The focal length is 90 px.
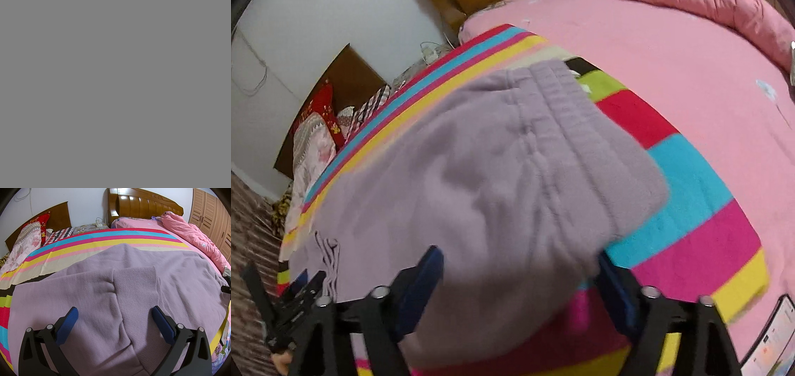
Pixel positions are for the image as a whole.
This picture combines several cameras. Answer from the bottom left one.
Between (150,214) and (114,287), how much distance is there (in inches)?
65.27

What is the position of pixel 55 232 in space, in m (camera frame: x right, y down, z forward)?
(-0.876, -0.750, 0.947)

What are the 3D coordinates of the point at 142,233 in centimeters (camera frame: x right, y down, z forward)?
(12.7, -22.4, 34.5)

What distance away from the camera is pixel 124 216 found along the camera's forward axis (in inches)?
42.08

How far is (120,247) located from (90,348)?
0.199 meters

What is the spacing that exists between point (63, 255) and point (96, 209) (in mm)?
1322

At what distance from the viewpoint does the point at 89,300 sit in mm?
105

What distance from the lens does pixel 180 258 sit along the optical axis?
19.8 cm

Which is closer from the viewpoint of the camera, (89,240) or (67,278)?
(67,278)

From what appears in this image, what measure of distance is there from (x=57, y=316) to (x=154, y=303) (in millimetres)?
127

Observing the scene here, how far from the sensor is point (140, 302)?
3.94 inches

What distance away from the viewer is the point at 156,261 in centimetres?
18.3

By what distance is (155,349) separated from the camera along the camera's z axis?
0.232 ft

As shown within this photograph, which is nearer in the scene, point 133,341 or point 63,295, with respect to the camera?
point 133,341

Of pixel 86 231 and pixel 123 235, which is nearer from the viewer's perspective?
pixel 123 235

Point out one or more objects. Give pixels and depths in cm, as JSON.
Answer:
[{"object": "lilac pants", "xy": [101, 297], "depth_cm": 10.6}]

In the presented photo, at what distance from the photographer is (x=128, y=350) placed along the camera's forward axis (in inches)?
2.81

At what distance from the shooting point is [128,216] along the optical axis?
1079mm
